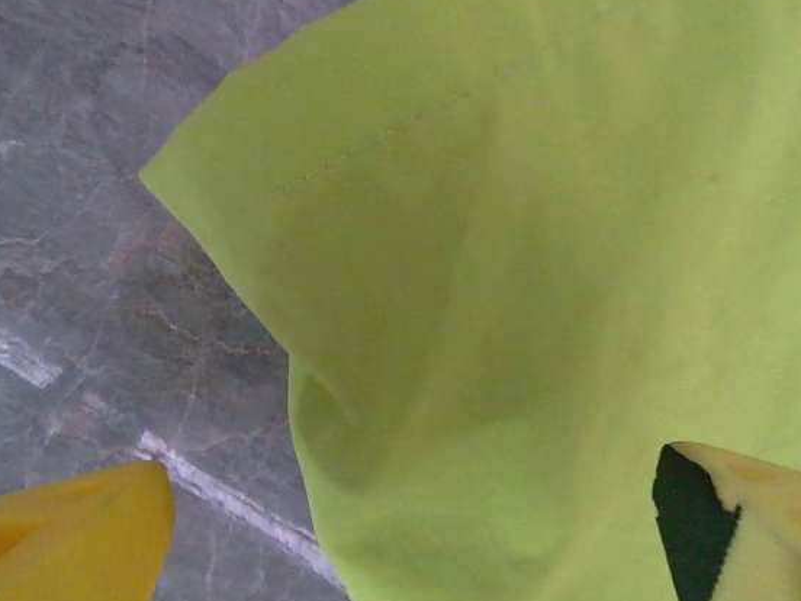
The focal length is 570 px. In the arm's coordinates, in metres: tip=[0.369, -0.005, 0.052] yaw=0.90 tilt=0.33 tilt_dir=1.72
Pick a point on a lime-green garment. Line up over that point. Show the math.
Lime-green garment: at (600, 205)
Where the gripper would land: (384, 407)
Error right in the image ≈ 0.051 m
Error up in the image ≈ 0.039 m
Image right, in the arm's axes = (cos(yaw), sin(yaw)) = (cos(0.90), sin(0.90)) = (0.622, 0.783)
Image up, in the arm's axes = (-sin(yaw), cos(yaw)) = (-0.783, 0.622)
Move = error right · image right + error up · image up = 0.051 · (0.622, 0.783) + 0.039 · (-0.783, 0.622) = (0.001, 0.064) m
Goal = tip + move = (0.369, -0.005) + (0.001, 0.064) = (0.370, 0.059) m
Distance to move = √(0.001² + 0.064²) = 0.064 m
Already lined up (within 0.02 m)? 0.064 ≥ 0.02, so no
